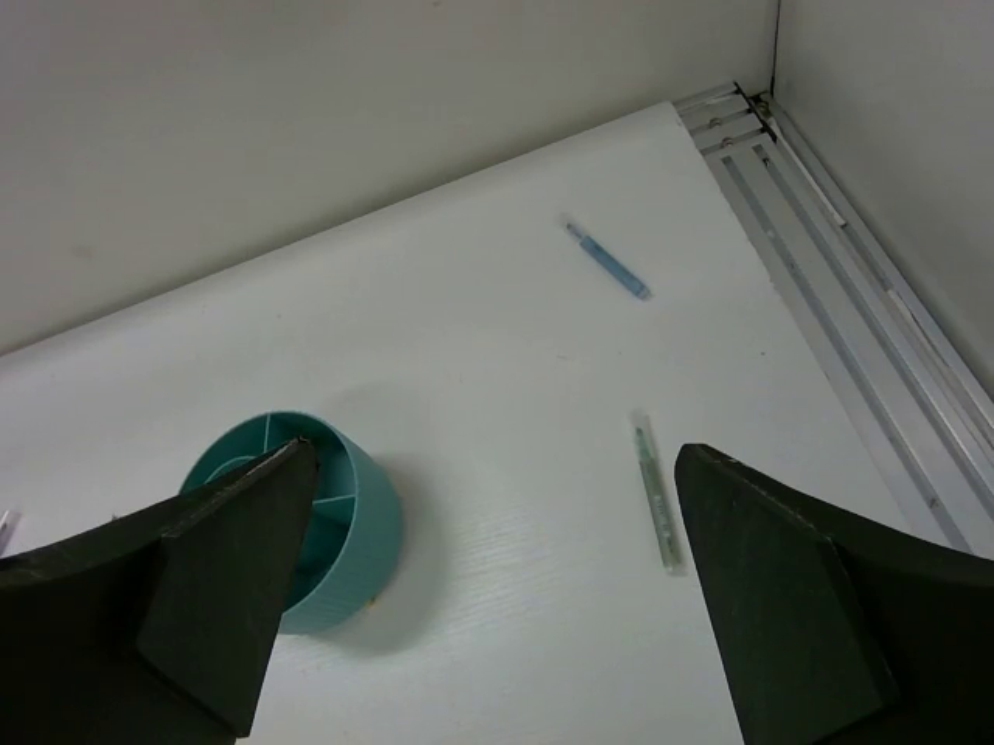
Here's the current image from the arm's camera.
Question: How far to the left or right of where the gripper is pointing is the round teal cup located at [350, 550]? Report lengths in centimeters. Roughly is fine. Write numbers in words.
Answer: left: nine centimetres

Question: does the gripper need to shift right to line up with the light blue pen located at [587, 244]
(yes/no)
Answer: yes

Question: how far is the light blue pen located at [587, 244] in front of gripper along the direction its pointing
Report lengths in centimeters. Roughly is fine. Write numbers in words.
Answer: thirty-six centimetres

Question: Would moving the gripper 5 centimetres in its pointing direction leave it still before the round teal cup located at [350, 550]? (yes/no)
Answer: yes

